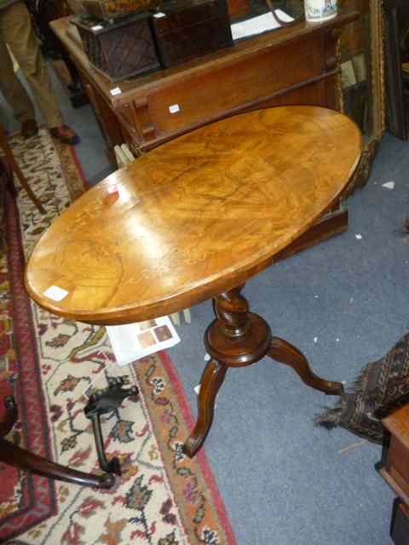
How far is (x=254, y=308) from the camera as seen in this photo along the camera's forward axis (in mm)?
2037

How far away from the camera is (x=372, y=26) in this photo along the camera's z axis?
230 cm

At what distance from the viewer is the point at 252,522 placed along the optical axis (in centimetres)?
138

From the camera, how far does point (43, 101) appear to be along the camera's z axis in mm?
3543

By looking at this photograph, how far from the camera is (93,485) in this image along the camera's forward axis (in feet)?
4.91

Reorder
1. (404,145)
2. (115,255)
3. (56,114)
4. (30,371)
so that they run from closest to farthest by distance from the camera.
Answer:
1. (115,255)
2. (30,371)
3. (404,145)
4. (56,114)

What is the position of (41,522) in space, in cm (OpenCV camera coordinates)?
(-57, 87, 151)

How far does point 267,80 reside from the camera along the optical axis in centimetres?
171

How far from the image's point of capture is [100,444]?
63.3 inches

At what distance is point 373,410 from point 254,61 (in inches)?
52.8

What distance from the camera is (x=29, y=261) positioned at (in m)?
1.09

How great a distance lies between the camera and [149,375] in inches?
74.0

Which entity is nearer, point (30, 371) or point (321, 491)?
point (321, 491)

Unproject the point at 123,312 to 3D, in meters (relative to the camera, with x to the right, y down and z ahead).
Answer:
(-0.17, 0.08, 0.89)

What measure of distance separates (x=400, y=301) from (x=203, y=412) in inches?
39.1

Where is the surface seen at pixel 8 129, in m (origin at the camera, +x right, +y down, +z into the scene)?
(-1.95, -1.42, 4.32)

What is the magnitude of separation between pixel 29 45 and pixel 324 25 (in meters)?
2.62

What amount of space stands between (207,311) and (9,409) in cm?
100

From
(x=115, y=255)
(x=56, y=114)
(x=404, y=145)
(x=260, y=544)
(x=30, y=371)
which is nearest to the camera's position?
(x=115, y=255)

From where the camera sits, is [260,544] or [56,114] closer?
[260,544]

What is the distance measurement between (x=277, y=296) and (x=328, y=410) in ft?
2.02

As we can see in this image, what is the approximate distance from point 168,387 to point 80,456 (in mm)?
422
